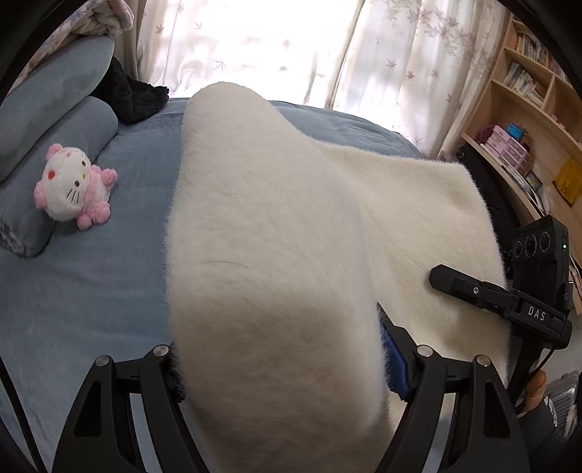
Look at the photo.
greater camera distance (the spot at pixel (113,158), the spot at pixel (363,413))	the spot at pixel (113,158)
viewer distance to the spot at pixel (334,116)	103 cm
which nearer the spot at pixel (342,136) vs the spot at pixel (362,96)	the spot at pixel (342,136)
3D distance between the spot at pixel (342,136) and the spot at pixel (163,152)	72 cm
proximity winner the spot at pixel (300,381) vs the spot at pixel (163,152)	the spot at pixel (300,381)
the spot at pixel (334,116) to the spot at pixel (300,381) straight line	124 cm
